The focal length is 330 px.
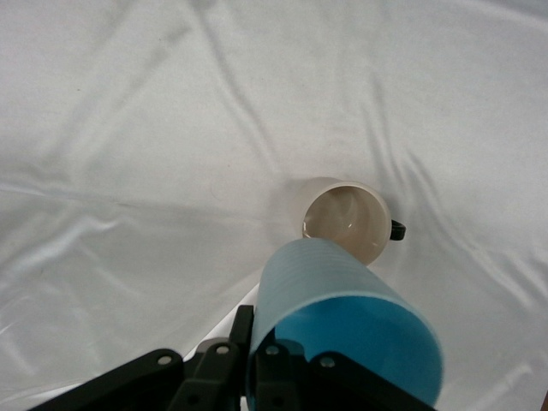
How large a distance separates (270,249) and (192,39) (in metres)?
0.254

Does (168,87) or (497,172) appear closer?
(168,87)

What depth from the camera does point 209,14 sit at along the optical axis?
354mm

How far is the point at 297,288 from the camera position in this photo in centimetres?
13.2

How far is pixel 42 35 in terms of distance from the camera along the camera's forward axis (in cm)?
34.2

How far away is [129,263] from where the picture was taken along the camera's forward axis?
39.6 cm

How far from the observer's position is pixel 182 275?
40.6cm

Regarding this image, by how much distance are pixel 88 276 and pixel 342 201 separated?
0.317 meters

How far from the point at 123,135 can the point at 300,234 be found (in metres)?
0.224

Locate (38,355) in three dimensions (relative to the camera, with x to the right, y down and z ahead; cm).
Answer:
(-29.3, 18.0, 40.4)

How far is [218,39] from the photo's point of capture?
36.0 cm

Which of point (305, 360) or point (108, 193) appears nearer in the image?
point (305, 360)

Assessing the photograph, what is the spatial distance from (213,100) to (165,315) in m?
0.267

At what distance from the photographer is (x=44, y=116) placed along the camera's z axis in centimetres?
35.6

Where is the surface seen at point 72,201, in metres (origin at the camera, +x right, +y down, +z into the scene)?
(-0.233, -0.009, 0.375)

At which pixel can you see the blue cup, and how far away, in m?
[342, 330], 0.194 m

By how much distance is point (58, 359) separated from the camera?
0.408 meters

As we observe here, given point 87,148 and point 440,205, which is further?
point 440,205
